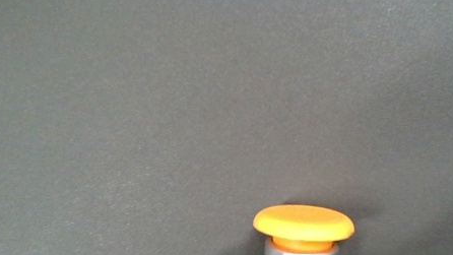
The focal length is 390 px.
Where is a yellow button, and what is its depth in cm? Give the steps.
Position in the image: (297, 228)
Edge pixels: (254, 226), (353, 231)
Size in the image = sqrt((353 - 254)^2 + (231 - 226)^2) = 99 px
Real size: about 3.8 cm
Depth = focal length * real size / size in the image = 390 * 3.8 / 99 = 15.0 cm
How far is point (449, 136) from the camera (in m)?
0.17
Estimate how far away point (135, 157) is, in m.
0.18
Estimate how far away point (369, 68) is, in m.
0.17
